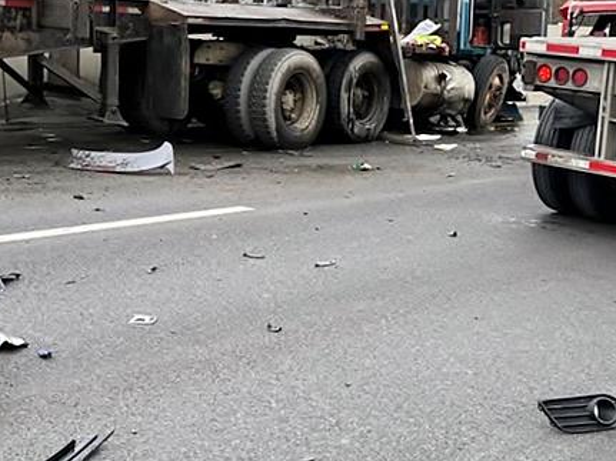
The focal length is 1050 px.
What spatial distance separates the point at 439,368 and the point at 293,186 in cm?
536

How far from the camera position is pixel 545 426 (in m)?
4.29

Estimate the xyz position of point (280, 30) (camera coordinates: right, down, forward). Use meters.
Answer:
(-0.32, -2.43, 12.81)

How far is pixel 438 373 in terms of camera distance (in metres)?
4.88

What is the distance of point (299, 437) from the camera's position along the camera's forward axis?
13.6 feet

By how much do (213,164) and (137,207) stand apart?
9.04ft

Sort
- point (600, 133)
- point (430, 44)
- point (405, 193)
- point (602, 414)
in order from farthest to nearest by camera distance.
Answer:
point (430, 44), point (405, 193), point (600, 133), point (602, 414)

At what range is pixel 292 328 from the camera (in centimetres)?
550

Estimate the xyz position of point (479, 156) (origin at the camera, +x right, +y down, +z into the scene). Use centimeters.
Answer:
(213, -92, 1293)

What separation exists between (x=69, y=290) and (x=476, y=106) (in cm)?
1065

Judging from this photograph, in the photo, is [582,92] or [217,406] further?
[582,92]

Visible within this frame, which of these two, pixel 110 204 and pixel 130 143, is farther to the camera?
pixel 130 143

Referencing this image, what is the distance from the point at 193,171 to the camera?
10.9 metres

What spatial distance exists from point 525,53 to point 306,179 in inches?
127

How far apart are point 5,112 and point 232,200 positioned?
22.6 feet

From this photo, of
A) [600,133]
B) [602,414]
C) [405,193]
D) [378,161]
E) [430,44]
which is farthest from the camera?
[430,44]

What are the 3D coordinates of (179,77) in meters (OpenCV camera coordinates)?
(-1.43, -1.71, 11.90)

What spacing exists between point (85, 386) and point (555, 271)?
3410 millimetres

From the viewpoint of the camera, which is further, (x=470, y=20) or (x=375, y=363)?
(x=470, y=20)

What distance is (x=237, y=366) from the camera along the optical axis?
4.91 meters

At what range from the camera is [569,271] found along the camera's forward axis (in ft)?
22.4

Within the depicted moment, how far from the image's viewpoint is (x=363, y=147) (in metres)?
13.5

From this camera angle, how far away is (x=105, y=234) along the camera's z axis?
759 cm
